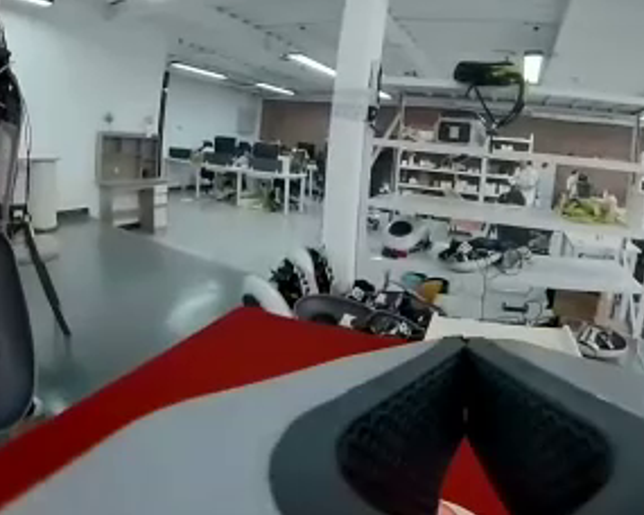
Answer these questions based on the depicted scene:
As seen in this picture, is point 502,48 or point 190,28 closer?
point 502,48

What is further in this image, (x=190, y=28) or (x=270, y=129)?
(x=270, y=129)

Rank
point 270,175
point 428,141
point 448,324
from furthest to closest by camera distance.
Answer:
point 270,175, point 428,141, point 448,324

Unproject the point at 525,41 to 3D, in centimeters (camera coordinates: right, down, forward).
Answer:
(222.1, -250.0, 290.8)

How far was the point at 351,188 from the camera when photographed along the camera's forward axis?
2.30 meters

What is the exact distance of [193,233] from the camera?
461.8 centimetres

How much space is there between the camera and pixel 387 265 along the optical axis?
238.9 cm

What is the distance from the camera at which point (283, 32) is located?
4252 millimetres

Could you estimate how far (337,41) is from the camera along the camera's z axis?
14.044 feet

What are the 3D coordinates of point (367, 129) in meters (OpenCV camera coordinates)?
(0.268, -0.846, 2.187)

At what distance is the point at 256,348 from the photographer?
669 millimetres

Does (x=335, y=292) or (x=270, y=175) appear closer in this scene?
(x=335, y=292)

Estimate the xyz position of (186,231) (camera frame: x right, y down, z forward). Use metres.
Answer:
(-1.778, -0.289, 4.726)

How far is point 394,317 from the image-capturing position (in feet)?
6.48

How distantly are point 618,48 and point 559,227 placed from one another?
2.77 m

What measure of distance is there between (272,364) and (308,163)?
6.23 m

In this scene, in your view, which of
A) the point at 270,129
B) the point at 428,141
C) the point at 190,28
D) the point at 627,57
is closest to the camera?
the point at 428,141

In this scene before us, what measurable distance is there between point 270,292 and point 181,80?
6.52 m

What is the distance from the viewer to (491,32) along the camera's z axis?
2.95m

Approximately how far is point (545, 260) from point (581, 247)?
0.39m

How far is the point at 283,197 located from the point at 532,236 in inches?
187.25

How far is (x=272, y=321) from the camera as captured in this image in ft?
2.50

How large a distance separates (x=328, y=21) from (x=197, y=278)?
3.12 metres
